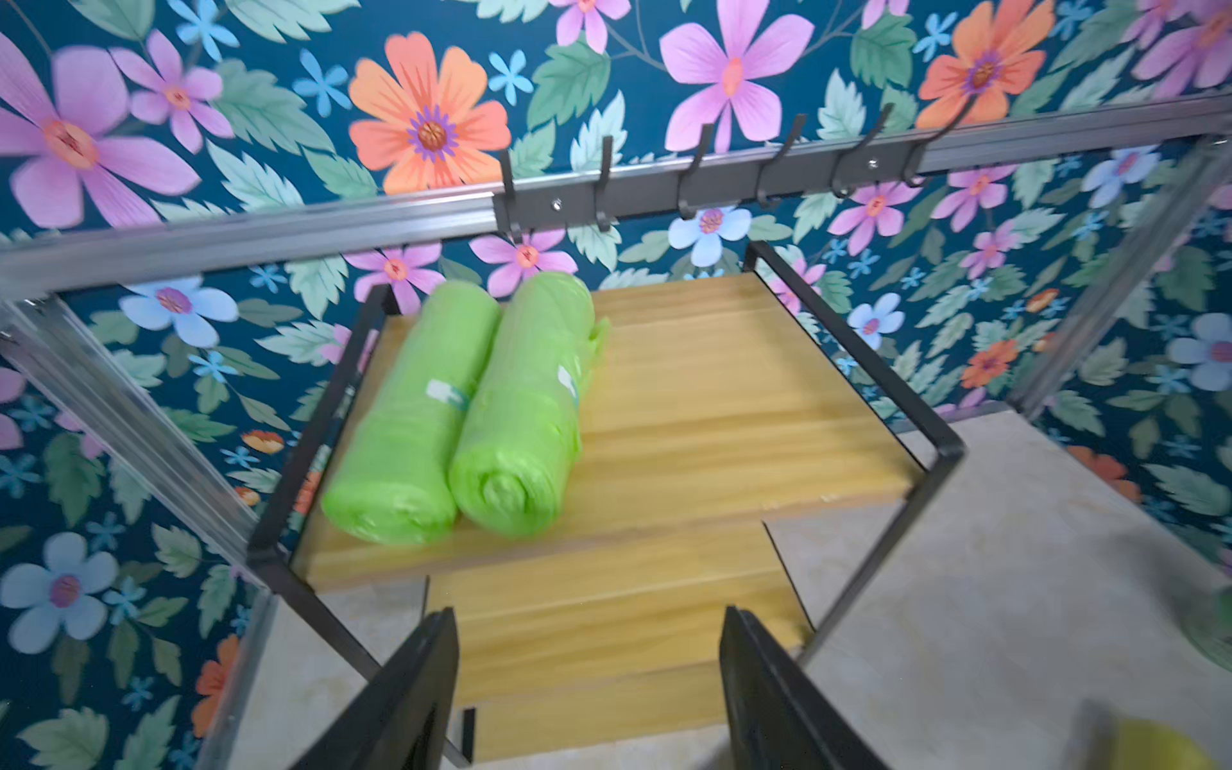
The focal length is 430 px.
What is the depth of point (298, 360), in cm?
43.8
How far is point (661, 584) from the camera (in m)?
0.347
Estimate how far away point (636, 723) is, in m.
0.422
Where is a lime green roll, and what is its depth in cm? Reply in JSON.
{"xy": [520, 444], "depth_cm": 16.3}
